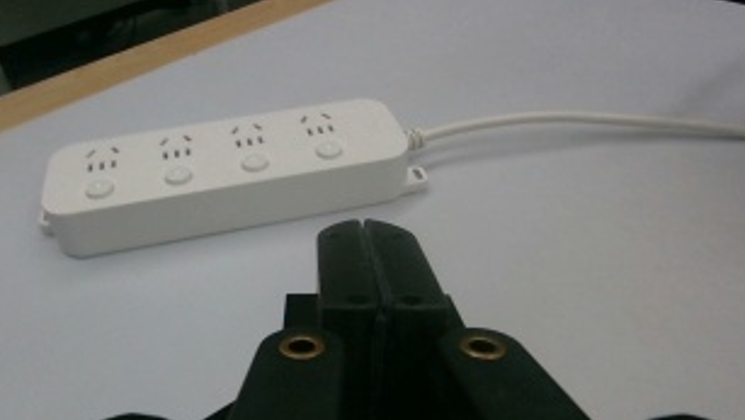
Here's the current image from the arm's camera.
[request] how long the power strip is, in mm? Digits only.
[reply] 202
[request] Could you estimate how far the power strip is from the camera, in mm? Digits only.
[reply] 284
